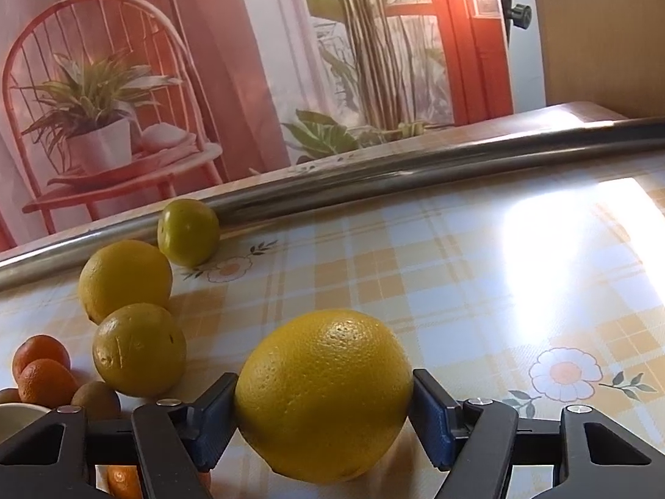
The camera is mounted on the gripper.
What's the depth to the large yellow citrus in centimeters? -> 11.1
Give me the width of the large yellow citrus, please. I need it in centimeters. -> 5.0
